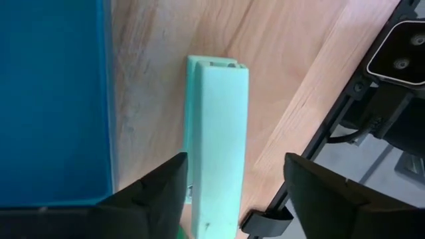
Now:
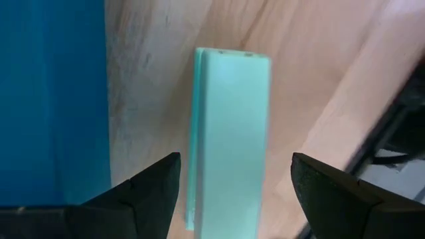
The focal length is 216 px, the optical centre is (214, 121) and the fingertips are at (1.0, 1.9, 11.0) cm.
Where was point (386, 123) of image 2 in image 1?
[335, 111]
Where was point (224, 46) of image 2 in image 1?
[211, 53]
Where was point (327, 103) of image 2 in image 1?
[292, 98]
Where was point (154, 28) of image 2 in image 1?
[152, 40]
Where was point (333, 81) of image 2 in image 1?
[297, 79]
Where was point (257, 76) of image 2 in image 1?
[240, 84]
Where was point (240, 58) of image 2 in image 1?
[226, 69]
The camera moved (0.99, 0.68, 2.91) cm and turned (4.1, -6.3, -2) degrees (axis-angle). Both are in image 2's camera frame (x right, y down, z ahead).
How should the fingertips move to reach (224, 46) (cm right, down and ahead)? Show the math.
In image 1: (211, 53)
Lens distortion: small
With the camera's turn undone = (211, 53) rotated by (-4.1, 6.3, 2) degrees = (237, 70)
Shift in y = 70 - 46 = 24 px
Pixels from centre = 70 - 121 = -51 px
Depth = (focal length × move down - pixels from centre × move ahead) / shift = (216 × 0.68 - (-51) × 2.91) / 24 = (146.88 - (-148.41)) / 24 = 295.29 / 24 = 12.3 cm
Right of the camera = (x - centre x) × depth / focal length = (224 - 214) × 12.3 / 216 = 0.6 cm
Down from the camera = (y - centre y) × depth / focal length = (46 - 121) × 12.3 / 216 = -4.3 cm
From the fingertips = (right, down, depth) - fingertips = (0.6, -4.3, 12.3) - (1.0, 1.9, 11.0) = (-0.4, -6.2, 1.3) cm
Between the fingers? no
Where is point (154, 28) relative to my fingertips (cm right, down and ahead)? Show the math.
In image 1: (152, 40)
Lens distortion: small
With the camera's turn undone = (152, 40) rotated by (-4.1, 6.3, 2) degrees = (181, 57)
Shift in y = 57 - 28 = 29 px
Pixels from centre = 57 - 121 = -64 px
Depth = (focal length × move down - pixels from centre × move ahead) / shift = (216 × 0.68 - (-64) × 2.91) / 29 = (146.88 - (-186.24)) / 29 = 333.12 / 29 = 11.5 cm
Right of the camera = (x - centre x) × depth / focal length = (154 - 214) × 11.5 / 216 = -3.2 cm
Down from the camera = (y - centre y) × depth / focal length = (28 - 121) × 11.5 / 216 = -5.0 cm
From the fingertips = (right, down, depth) - fingertips = (-3.2, -5.0, 11.5) - (1.0, 1.9, 11.0) = (-4.2, -6.9, 0.5) cm
Between the fingers? no
